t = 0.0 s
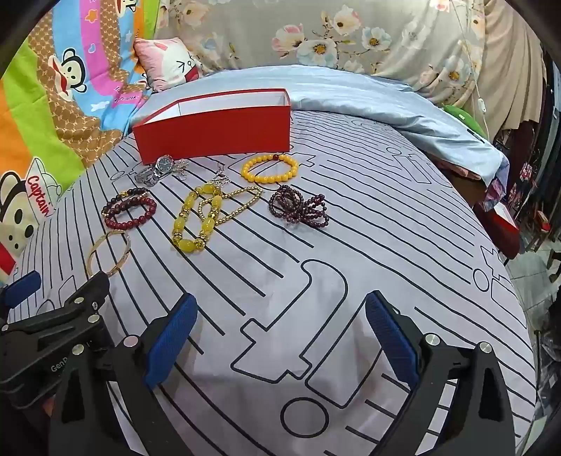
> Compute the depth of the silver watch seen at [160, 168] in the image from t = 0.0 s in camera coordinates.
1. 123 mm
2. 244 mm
2. 244 mm
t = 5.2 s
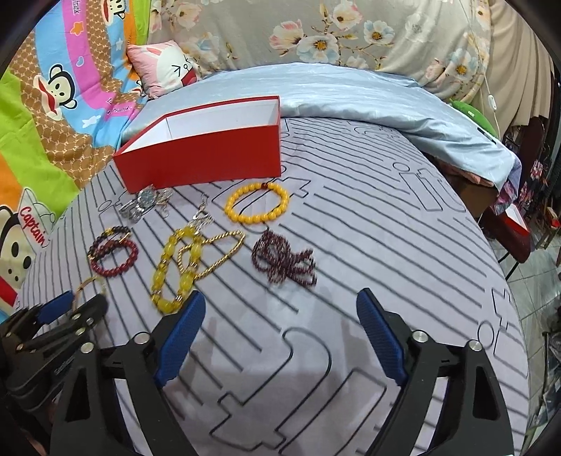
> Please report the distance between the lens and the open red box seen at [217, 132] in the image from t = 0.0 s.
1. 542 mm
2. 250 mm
2. 250 mm
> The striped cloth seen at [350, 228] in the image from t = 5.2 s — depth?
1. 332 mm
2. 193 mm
2. 193 mm
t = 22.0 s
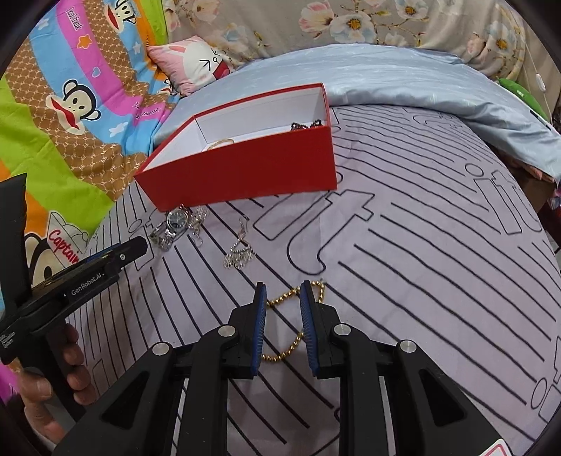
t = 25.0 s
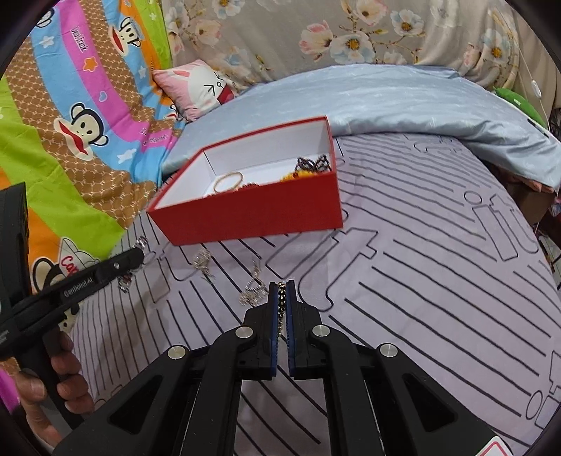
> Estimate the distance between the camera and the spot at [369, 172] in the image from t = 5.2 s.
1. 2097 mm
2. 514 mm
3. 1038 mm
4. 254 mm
4. 254 mm
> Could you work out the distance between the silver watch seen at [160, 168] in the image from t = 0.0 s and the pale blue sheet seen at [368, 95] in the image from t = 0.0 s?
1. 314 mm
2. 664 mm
2. 664 mm
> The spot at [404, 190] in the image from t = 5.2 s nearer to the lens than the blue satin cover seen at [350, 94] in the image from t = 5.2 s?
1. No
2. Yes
2. Yes
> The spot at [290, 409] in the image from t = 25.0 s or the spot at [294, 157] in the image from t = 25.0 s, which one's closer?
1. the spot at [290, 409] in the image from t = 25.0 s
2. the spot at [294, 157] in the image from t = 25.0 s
1. the spot at [290, 409] in the image from t = 25.0 s
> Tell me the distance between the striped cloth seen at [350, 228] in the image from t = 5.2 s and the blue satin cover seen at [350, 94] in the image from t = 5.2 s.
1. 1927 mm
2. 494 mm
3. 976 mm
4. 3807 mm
2. 494 mm
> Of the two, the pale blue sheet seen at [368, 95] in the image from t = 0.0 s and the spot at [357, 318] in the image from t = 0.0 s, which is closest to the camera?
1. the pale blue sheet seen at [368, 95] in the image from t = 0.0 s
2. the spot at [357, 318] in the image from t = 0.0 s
2. the spot at [357, 318] in the image from t = 0.0 s
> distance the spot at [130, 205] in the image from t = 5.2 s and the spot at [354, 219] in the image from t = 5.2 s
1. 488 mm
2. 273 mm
2. 273 mm
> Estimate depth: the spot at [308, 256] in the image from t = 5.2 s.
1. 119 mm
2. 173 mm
2. 173 mm
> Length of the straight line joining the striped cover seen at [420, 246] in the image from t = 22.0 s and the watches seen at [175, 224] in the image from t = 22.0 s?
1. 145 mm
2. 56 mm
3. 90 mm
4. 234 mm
4. 234 mm
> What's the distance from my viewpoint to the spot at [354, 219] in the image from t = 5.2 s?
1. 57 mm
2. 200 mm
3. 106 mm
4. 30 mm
2. 200 mm
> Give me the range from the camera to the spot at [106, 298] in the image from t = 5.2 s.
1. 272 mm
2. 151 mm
2. 151 mm
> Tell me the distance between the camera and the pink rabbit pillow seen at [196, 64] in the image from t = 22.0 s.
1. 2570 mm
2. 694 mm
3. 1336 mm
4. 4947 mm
2. 694 mm
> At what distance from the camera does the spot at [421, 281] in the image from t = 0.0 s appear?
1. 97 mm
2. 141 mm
2. 141 mm
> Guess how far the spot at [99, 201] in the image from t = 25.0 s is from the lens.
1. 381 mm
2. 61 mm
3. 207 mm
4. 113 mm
1. 381 mm
